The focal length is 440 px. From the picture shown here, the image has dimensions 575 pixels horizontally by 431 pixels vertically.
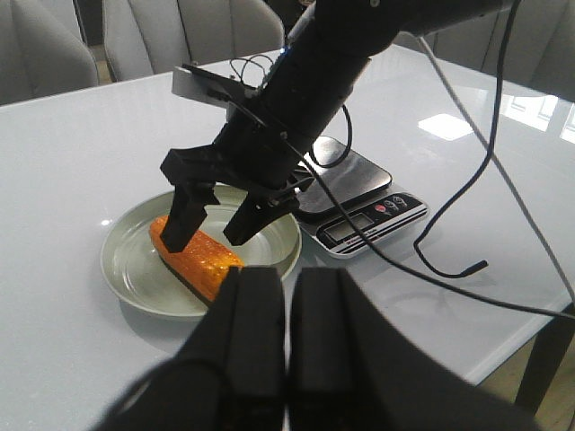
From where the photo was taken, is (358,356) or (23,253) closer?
(358,356)

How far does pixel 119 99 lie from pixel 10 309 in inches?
19.39

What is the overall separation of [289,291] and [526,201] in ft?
1.104

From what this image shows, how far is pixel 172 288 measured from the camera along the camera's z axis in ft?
1.362

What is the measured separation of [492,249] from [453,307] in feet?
0.347

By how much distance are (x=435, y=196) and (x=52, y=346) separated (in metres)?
0.447

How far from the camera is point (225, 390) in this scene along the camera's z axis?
0.070m

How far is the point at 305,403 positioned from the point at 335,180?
0.450 meters

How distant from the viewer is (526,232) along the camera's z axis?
506 mm

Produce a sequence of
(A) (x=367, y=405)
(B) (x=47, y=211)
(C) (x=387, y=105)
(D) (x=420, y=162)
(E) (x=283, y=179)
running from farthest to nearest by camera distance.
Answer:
1. (C) (x=387, y=105)
2. (D) (x=420, y=162)
3. (B) (x=47, y=211)
4. (E) (x=283, y=179)
5. (A) (x=367, y=405)

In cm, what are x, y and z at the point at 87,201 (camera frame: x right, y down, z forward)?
(-24.7, 0.7, 54.6)

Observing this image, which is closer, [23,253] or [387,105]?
[23,253]

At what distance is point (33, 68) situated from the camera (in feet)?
3.212

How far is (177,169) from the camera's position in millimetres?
323

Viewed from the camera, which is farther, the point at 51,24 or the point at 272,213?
the point at 51,24

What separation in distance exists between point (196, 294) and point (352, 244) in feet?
0.527

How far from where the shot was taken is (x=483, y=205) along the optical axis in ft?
1.796

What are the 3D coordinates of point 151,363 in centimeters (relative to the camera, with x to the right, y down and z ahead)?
(-11.2, 13.7, 36.2)

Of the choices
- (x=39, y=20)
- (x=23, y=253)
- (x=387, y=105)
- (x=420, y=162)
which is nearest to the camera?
(x=23, y=253)

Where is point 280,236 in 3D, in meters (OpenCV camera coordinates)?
(-0.008, 0.043, 0.466)

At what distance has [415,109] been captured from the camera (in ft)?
2.562

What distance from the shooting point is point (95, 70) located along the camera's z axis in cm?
99.6

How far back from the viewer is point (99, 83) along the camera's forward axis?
1004 mm
